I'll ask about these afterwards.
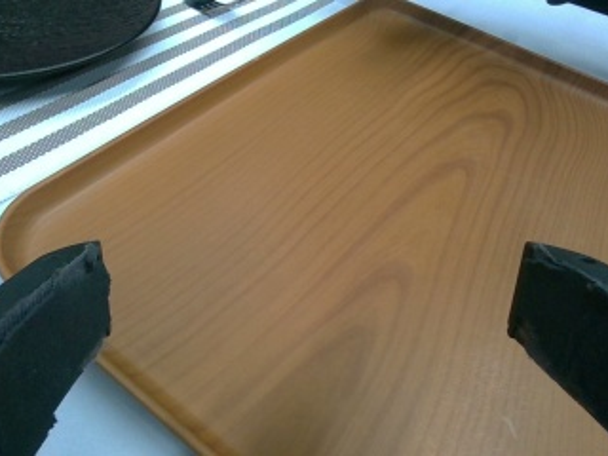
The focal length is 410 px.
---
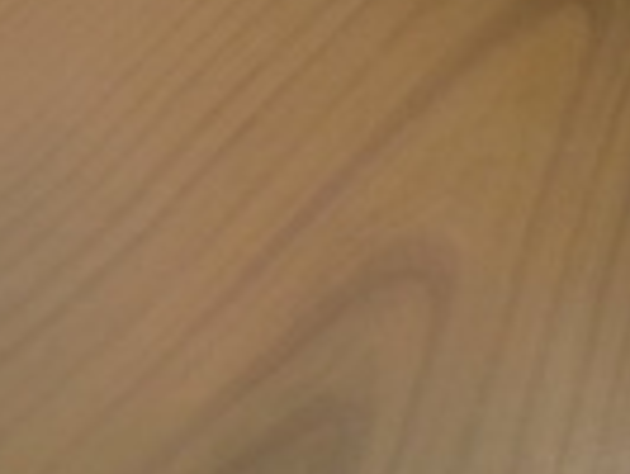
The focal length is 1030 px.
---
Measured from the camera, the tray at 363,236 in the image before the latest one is 7.9 in away.
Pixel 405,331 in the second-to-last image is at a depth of 6.8 in.
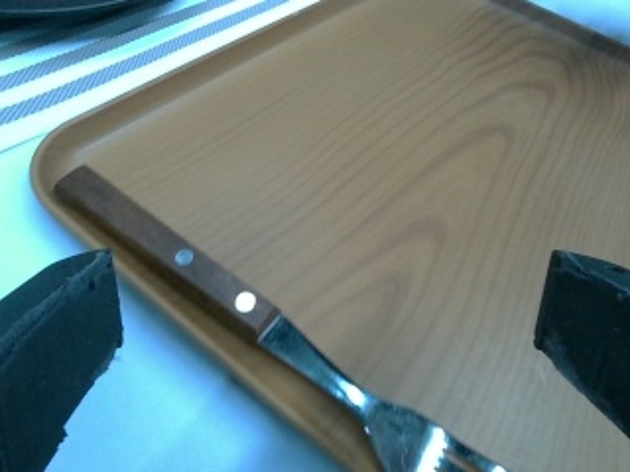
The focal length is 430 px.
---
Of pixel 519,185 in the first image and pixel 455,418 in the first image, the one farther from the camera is pixel 519,185 in the first image.
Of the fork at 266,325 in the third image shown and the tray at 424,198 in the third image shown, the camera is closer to the fork.
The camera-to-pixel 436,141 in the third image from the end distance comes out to 10.3 in.
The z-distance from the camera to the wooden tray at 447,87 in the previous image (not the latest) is 9.0 in.
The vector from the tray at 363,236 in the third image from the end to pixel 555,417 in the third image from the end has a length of 4.0 in.
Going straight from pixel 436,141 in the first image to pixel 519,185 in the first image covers 2.1 in.
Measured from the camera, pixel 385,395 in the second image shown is 7.1 in away.
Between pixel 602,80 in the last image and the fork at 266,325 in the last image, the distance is 12.5 in.
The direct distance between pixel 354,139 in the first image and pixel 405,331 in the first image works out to 4.8 in.
